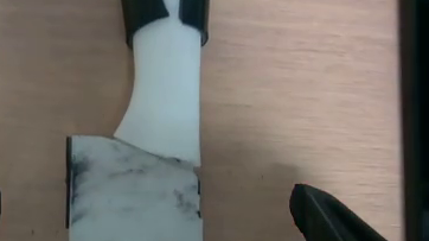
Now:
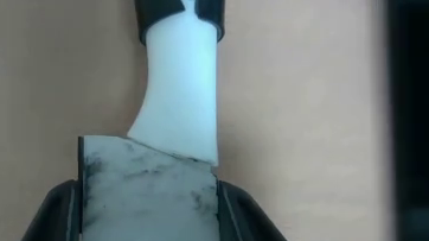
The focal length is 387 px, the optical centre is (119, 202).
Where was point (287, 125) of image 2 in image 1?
[298, 124]
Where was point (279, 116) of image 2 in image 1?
[289, 115]
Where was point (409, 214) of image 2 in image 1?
[423, 217]
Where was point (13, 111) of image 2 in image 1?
[20, 107]
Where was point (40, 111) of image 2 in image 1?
[48, 108]
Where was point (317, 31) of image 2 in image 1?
[330, 28]
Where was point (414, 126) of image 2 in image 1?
out of view
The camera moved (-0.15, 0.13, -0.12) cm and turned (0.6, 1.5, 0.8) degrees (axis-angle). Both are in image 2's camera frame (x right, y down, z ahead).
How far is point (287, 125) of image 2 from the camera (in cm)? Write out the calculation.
Match in image 1: (298, 124)
Lens distortion: small
Without the rotation = (298, 124) rotated by (-0.6, -1.5, -0.8) degrees = (284, 127)
Shift in x = 284 − 287 = -3 px, too small to triangulate
Depth by eye ≈ 17.0 cm
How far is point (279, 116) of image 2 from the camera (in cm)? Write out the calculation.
Match in image 1: (289, 115)
Lens distortion: small
Without the rotation = (289, 115) rotated by (-0.6, -1.5, -0.8) degrees = (275, 118)
Shift in x = 275 − 279 = -4 px, too small to triangulate
Depth by eye ≈ 17.0 cm
